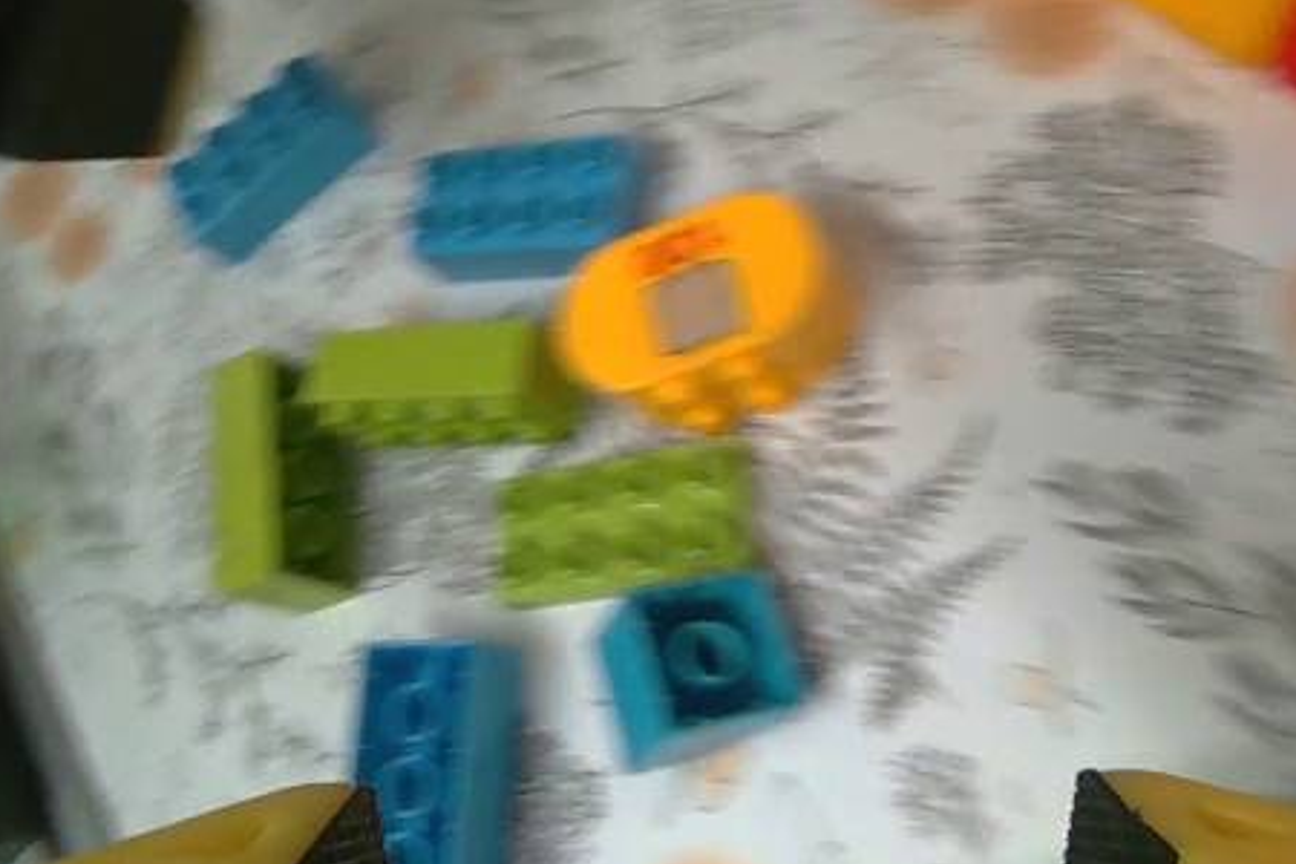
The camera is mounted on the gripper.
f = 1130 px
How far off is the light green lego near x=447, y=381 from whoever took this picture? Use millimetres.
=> 268 millimetres
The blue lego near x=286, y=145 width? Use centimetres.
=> 3.6 centimetres
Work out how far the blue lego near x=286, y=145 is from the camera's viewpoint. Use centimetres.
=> 33.7 centimetres
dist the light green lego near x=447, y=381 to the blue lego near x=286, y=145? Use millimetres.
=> 119 millimetres
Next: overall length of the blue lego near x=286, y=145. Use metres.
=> 0.062 metres
